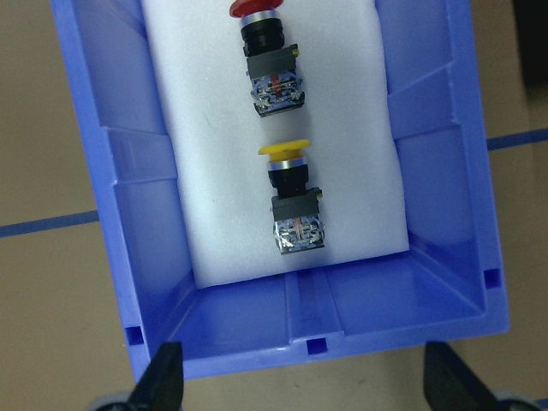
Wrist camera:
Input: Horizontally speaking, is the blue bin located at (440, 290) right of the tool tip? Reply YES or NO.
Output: YES
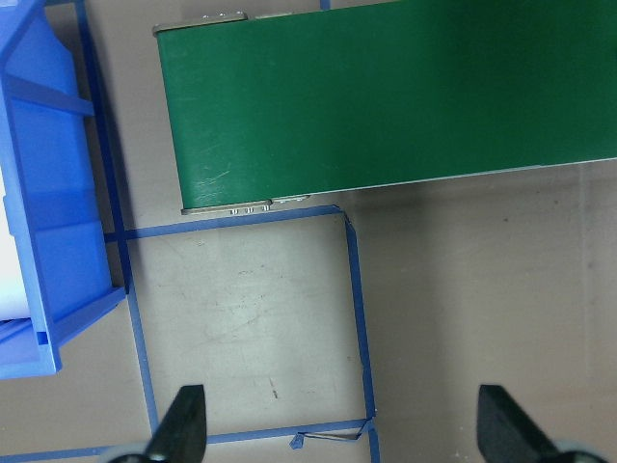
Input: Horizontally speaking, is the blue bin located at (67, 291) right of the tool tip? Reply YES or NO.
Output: NO
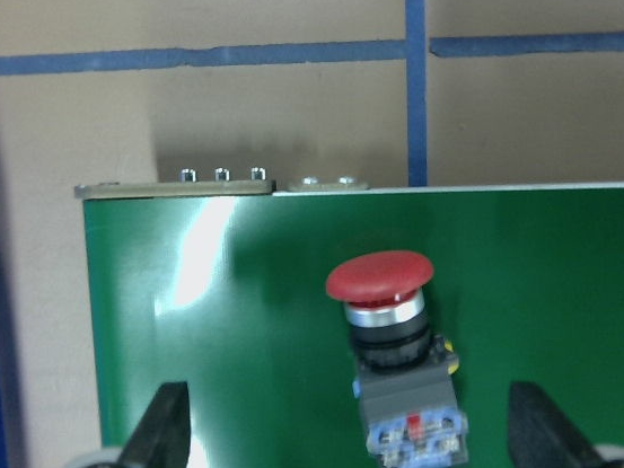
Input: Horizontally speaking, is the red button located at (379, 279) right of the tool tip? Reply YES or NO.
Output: YES
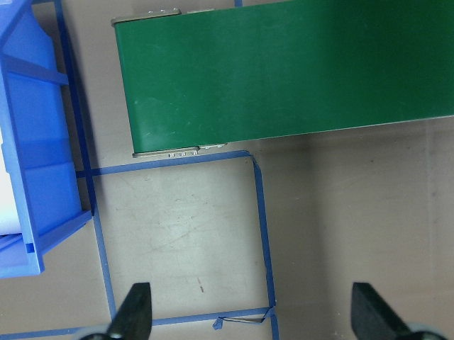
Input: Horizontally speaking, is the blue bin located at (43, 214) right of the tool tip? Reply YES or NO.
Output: NO
